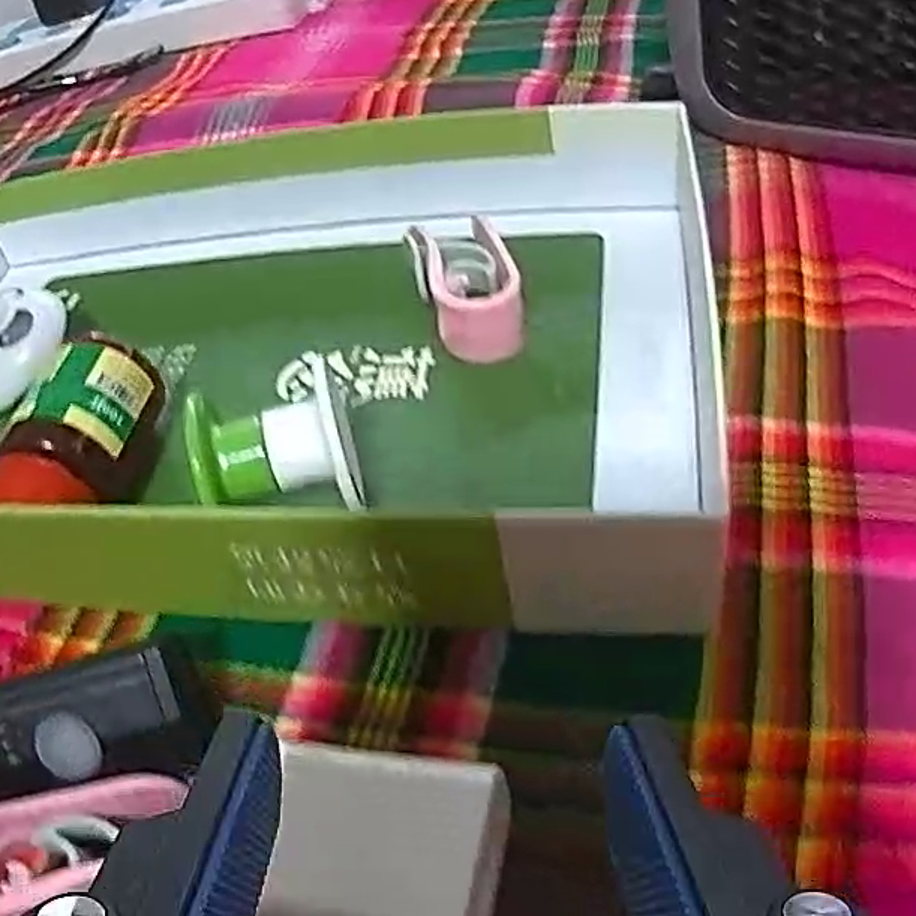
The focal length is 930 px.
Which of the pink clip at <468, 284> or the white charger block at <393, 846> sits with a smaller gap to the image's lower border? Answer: the white charger block
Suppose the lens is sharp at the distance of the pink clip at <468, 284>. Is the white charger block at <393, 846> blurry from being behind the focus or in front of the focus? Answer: in front of the focus
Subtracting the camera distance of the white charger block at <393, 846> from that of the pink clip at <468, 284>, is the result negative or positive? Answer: positive
